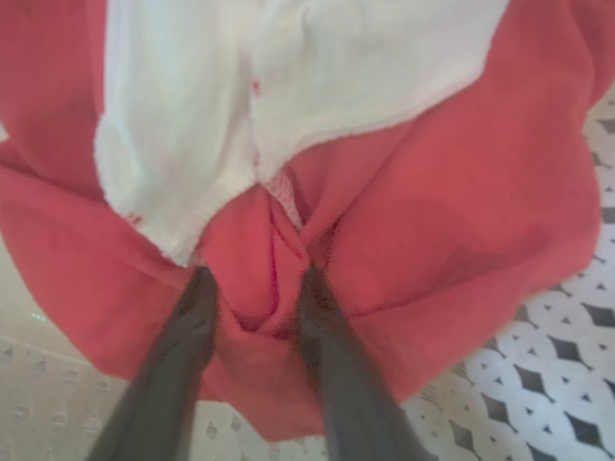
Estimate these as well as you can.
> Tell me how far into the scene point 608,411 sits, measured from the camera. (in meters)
0.092
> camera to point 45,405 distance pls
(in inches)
5.0
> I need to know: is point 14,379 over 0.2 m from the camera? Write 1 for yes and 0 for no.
0
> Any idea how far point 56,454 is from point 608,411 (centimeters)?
17.9
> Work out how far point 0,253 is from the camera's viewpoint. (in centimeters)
11.6
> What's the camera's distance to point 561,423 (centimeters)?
9.7
